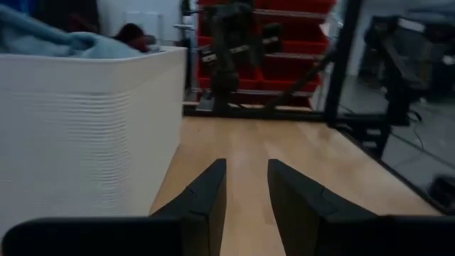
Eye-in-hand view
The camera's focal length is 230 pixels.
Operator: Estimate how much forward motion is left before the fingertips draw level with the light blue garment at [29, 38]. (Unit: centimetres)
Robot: That'd be 15.0 centimetres.
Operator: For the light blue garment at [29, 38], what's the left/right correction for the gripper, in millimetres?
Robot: Just about 212 millimetres left.
